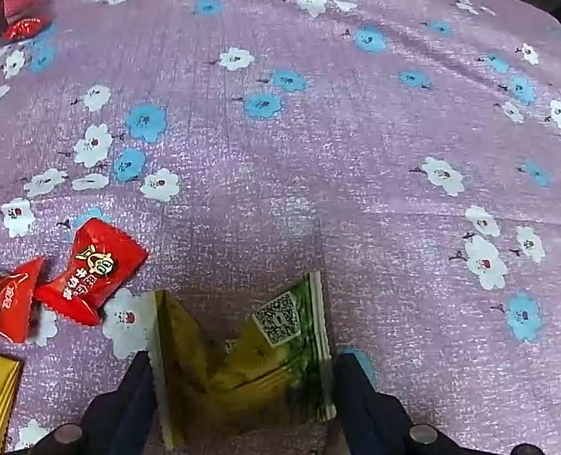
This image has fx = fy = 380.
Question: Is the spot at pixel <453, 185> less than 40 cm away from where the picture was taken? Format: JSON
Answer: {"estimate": true}

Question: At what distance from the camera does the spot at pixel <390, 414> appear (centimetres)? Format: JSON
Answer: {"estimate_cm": 8.1}

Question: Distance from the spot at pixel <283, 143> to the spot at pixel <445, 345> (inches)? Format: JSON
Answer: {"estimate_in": 4.7}

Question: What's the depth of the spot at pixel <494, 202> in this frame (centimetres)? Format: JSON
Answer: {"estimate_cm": 17.5}

